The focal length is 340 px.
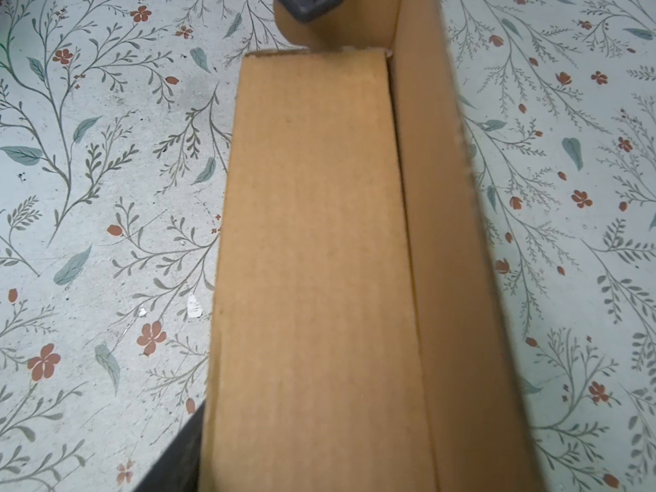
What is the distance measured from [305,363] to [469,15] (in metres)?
0.41

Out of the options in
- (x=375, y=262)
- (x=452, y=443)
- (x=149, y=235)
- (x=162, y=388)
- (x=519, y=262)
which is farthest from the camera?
(x=519, y=262)

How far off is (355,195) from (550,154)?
0.978 feet

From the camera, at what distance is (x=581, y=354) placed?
256 mm

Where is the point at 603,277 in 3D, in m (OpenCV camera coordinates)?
(0.215, 0.022, 0.275)

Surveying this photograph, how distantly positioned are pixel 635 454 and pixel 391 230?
0.903 feet

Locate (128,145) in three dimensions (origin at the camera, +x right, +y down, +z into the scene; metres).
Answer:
(-0.159, -0.075, 0.263)

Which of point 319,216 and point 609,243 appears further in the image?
point 609,243

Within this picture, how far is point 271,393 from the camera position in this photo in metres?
0.07

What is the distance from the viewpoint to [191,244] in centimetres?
24.6

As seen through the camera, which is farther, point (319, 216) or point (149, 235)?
point (149, 235)

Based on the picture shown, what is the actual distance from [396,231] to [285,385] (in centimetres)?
4.0

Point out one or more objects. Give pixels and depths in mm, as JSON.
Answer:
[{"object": "box", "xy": [314, 264], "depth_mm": 80}]

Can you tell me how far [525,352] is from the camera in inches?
9.88

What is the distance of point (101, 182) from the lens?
0.25 metres

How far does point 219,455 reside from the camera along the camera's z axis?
0.227 feet

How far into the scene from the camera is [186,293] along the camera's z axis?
0.774 ft

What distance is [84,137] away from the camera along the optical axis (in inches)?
10.26
